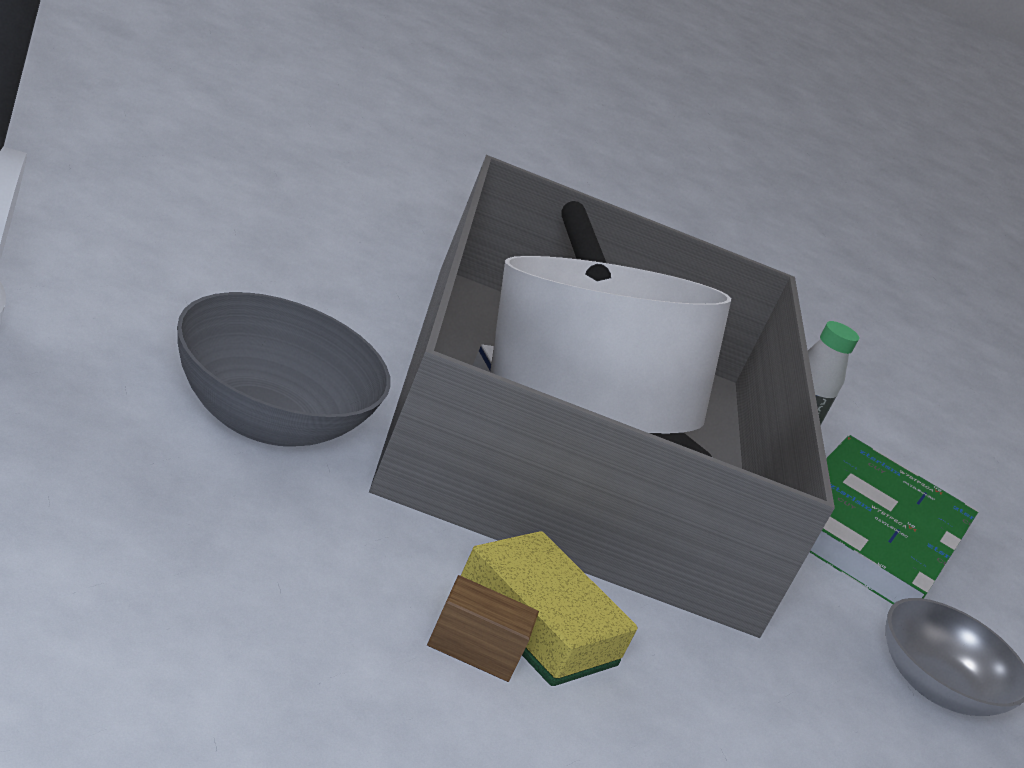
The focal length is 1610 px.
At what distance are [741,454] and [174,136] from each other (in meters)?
0.607

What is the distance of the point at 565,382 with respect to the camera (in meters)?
1.135

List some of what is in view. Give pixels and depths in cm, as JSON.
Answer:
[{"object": "book", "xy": [888, 523], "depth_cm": 133.5}, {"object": "pot", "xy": [610, 334], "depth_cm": 112.1}]

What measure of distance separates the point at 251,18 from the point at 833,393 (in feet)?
2.894

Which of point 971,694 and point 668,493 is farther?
point 971,694

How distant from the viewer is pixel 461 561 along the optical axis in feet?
3.621

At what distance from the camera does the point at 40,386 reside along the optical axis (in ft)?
3.591

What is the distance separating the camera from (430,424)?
1104mm

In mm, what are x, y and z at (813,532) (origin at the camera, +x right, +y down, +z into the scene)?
(209, 103, 1116)

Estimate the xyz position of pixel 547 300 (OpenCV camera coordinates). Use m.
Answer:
(0.025, -0.059, 1.134)

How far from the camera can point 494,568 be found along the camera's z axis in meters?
1.050

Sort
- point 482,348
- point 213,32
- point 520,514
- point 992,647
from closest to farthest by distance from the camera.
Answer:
point 520,514 < point 992,647 < point 482,348 < point 213,32

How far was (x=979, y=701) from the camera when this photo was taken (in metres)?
1.132

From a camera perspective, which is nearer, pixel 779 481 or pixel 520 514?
pixel 520 514

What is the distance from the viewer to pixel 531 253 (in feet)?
4.812

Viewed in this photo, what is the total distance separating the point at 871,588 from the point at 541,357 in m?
0.348

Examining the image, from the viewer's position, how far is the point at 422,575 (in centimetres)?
107.3

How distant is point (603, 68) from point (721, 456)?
0.996 metres
